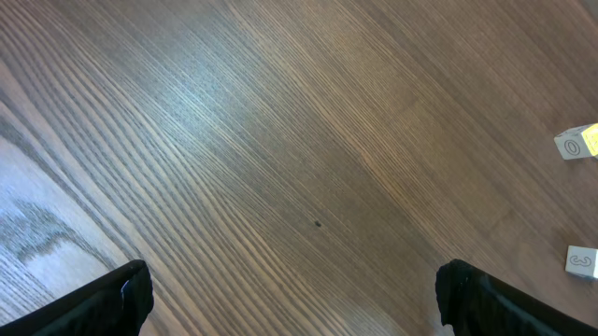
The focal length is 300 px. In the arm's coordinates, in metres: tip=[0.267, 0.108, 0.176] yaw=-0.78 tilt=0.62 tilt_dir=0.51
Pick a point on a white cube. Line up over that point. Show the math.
White cube: at (582, 256)
Spot straight below the gripper: (257, 231)
Error right in the picture ≈ 0.357 m
Error up in the picture ≈ -0.027 m
Picture right, in the arm's axes = (cos(yaw), sin(yaw)) = (cos(-0.78), sin(-0.78)) = (0.711, -0.703)
Picture up, in the arm's axes = (-sin(yaw), cos(yaw)) = (0.703, 0.711)
Move = error right × picture right + error up × picture up = 0.357 × (0.711, -0.703) + (-0.027) × (0.703, 0.711) = (0.235, -0.270) m
Target = tip + move = (0.267, 0.108) + (0.235, -0.270) = (0.502, -0.162) m
Length of the move = √(0.235² + (-0.270)²) = 0.358 m
Already lined up (within 0.02 m)? 0.358 ≥ 0.02, so no
